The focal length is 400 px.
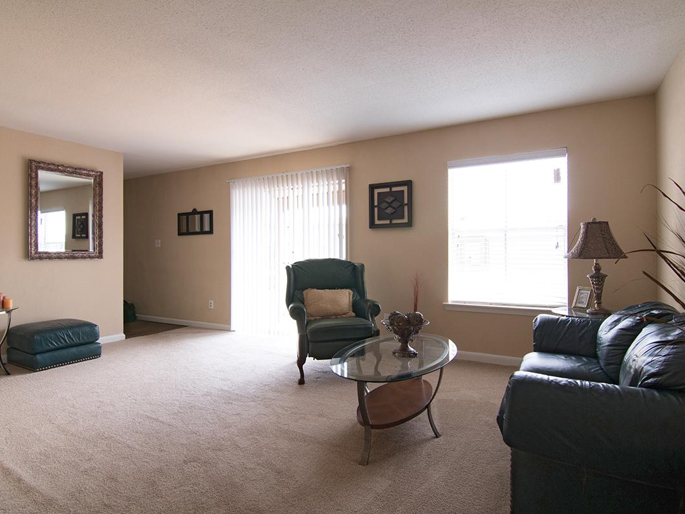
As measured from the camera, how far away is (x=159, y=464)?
2.15 meters

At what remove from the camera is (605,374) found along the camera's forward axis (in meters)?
2.20

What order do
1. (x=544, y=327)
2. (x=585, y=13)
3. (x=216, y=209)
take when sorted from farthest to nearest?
(x=216, y=209), (x=544, y=327), (x=585, y=13)

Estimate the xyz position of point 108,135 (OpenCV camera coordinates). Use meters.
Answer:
(-2.70, -1.40, 4.61)

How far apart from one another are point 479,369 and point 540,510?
243 cm

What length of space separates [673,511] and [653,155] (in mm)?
3148

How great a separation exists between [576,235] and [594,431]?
9.27ft

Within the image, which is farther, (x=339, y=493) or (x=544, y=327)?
(x=544, y=327)

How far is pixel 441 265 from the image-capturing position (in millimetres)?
4334

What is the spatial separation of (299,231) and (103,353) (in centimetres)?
269

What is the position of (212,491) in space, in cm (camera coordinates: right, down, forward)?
(-62, 112, 189)

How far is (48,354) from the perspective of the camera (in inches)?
155

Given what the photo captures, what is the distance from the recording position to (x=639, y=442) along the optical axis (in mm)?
1264

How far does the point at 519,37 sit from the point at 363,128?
6.81 feet

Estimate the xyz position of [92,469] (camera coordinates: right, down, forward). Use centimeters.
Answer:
(-131, 112, 210)

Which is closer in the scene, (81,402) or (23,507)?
(23,507)

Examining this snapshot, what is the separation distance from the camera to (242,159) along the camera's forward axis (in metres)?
5.84

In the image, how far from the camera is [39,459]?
2.21 metres

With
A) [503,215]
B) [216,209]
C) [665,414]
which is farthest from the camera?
[216,209]

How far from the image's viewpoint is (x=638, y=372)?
157 centimetres

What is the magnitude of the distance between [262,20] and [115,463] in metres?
2.61

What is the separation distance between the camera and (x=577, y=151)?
3.68 m

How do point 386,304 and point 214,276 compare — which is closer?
point 386,304
